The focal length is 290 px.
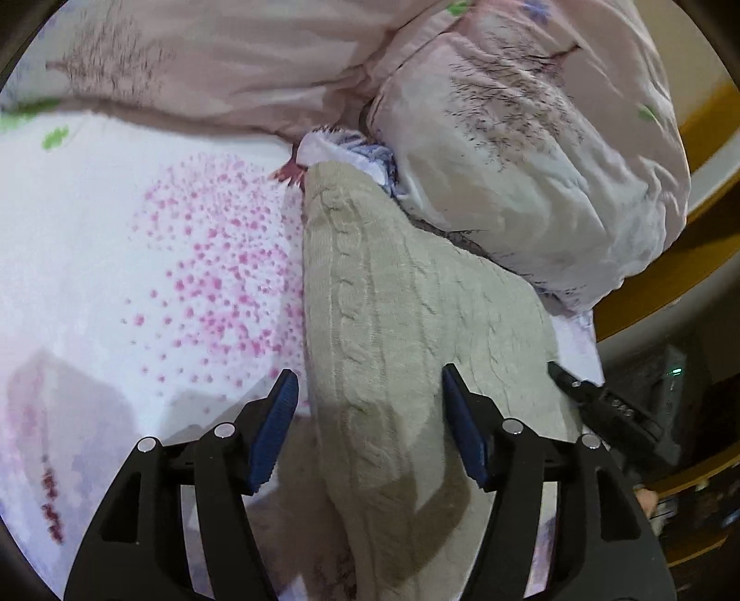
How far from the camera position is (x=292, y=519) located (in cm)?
9.8

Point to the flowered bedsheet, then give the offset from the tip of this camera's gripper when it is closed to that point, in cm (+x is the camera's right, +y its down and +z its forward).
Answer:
(139,259), offset (-11.7, -5.6, -2.2)

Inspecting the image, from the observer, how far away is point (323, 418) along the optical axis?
10.0 centimetres

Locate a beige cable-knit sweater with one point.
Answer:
(393, 324)

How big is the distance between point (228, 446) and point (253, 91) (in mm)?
207

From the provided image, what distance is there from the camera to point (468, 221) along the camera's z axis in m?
0.235

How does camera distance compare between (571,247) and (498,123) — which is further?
(571,247)

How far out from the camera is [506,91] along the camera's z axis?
0.145 meters

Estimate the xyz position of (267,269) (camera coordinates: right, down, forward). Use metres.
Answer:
(-0.057, -0.018, 0.152)

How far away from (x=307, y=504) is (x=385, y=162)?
23.9cm

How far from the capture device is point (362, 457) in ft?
0.292

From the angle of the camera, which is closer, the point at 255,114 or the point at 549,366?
the point at 255,114

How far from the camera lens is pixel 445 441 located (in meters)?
0.100

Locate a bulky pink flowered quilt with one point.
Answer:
(532, 153)

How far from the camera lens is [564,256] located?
10.33 inches

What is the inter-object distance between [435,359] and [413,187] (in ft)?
0.508

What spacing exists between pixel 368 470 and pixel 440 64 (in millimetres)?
248

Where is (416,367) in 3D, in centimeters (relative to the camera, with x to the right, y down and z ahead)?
(1.8, 2.6, 10.6)

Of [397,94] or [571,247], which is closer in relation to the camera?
[397,94]

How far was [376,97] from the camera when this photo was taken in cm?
20.3
